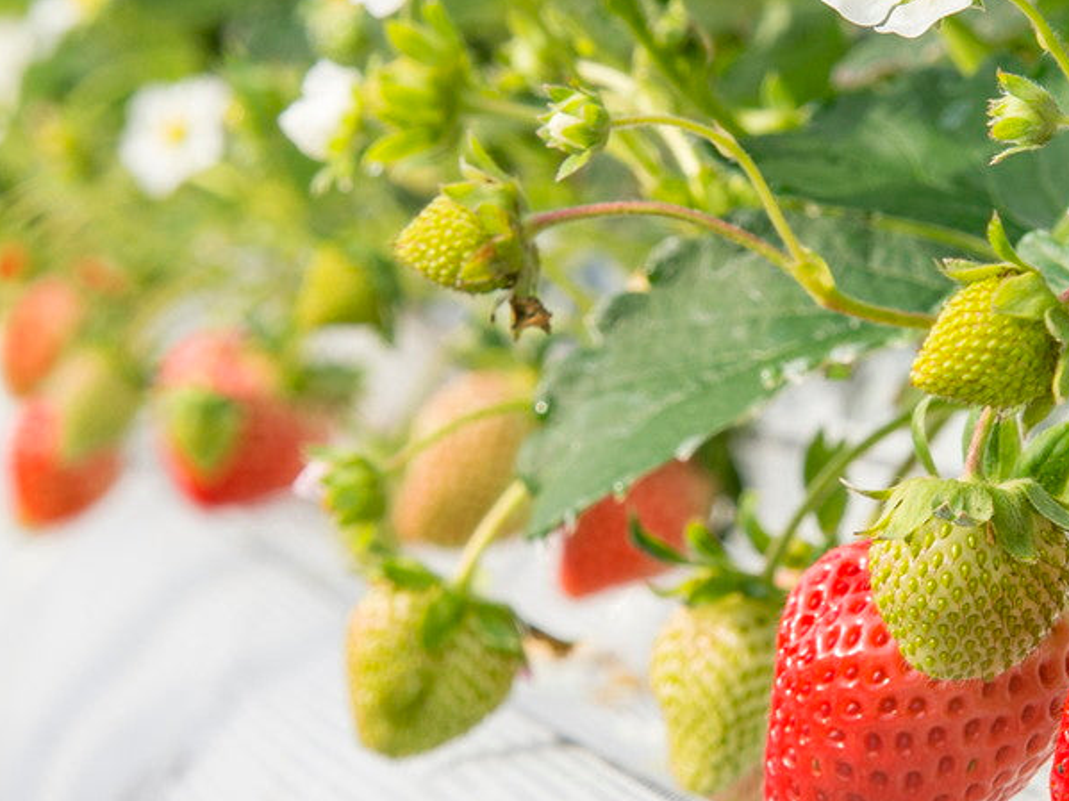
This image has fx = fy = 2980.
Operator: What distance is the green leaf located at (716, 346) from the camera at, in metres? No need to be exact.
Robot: 0.37 metres
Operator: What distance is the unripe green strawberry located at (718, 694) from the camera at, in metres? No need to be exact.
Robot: 0.37 metres
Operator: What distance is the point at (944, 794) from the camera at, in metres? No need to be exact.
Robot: 0.33 metres
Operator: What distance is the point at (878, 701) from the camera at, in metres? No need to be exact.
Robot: 0.32 metres
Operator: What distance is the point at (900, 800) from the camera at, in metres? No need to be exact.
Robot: 0.33 metres
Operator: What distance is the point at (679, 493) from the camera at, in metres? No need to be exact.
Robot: 0.46 metres
